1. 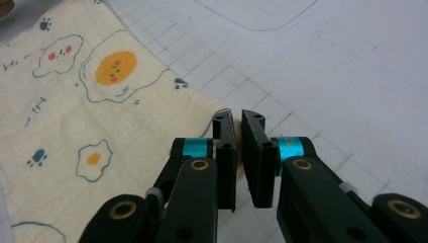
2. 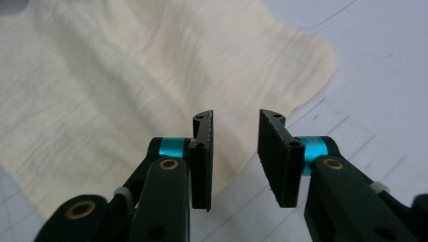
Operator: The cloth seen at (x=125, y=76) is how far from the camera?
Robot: Approximately 18.5 cm.
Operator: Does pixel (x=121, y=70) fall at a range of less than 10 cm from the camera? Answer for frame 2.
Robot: No
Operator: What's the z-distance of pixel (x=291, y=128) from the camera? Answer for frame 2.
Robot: Depth: 14.8 cm.
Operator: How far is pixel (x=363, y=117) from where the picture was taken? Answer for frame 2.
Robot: Roughly 14.8 cm.
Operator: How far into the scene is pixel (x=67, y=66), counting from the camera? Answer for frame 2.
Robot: Maybe 19.7 cm.
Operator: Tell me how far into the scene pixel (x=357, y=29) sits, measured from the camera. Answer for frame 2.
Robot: That's 18.7 cm.
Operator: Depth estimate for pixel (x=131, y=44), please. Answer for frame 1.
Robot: Roughly 20.2 cm from the viewpoint.
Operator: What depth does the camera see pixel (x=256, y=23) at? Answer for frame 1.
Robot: I'd say 17.6 cm.
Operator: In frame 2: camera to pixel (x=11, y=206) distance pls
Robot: Roughly 14.0 cm from the viewpoint.
